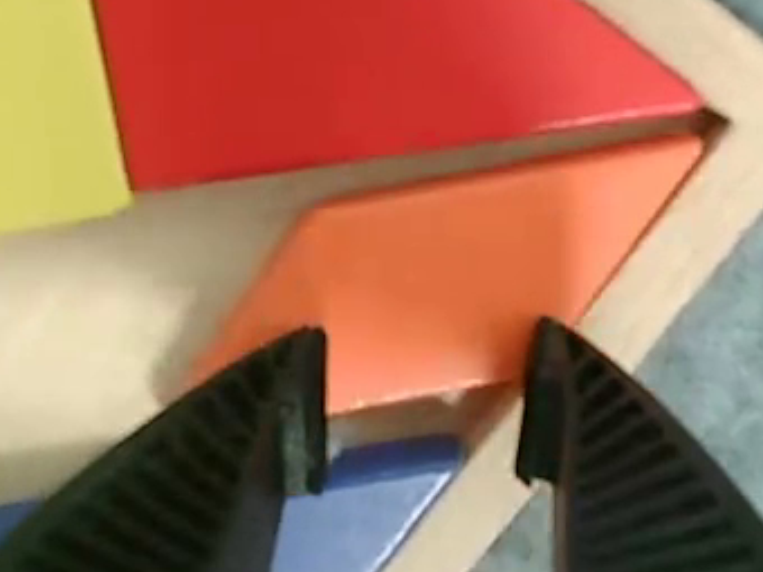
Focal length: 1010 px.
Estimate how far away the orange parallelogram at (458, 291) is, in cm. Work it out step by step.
True size ≈ 2.7 cm
Opposite edges: (436, 180), (477, 387)
Size in the image = sqrt((477 - 436)^2 + (387 - 180)^2) = 211 px
Distance from the camera = focal length * true size / size in the image = 1010 * 2.7 / 211 = 12.9 cm
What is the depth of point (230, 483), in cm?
9.6
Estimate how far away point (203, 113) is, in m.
0.119
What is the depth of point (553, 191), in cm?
12.3
